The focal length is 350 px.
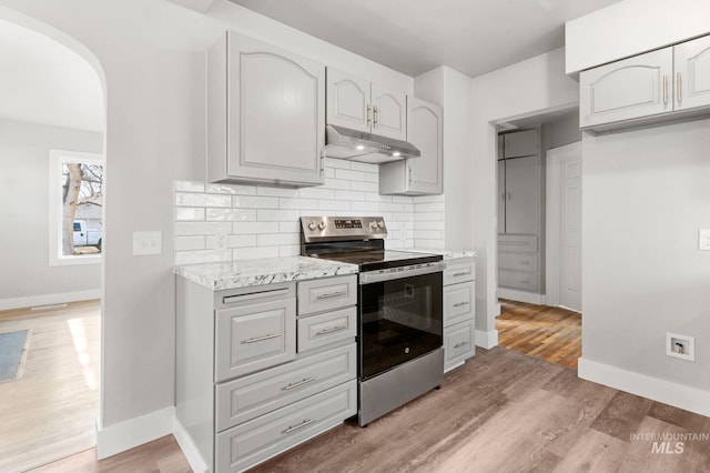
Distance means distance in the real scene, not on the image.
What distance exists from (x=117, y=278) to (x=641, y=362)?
337 cm

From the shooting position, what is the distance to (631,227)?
2479 millimetres

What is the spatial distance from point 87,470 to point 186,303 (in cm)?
90

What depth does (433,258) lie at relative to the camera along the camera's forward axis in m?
2.50

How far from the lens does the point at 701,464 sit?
5.69 ft

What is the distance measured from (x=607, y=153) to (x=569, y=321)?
2397mm

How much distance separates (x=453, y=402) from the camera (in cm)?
236

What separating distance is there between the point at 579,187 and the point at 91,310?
6.75 metres

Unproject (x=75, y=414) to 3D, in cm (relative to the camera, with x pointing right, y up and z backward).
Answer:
(-173, -110, -218)

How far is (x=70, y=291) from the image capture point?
211 inches

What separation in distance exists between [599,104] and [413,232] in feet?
5.81

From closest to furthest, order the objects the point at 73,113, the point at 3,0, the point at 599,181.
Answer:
the point at 3,0
the point at 599,181
the point at 73,113

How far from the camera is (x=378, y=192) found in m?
3.20

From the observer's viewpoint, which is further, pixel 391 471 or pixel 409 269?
pixel 409 269

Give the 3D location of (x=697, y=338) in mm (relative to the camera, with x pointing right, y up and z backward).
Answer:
(2162, -641, -2225)

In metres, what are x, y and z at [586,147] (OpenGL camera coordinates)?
(1.76, 0.68, -2.68)

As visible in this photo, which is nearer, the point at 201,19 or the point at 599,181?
the point at 201,19

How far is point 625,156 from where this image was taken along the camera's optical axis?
2.51m

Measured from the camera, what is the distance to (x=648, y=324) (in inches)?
94.9

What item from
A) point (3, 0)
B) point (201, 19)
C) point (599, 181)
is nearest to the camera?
point (3, 0)

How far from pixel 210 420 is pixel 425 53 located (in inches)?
120

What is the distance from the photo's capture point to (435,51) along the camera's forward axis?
297 centimetres

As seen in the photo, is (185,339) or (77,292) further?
(77,292)
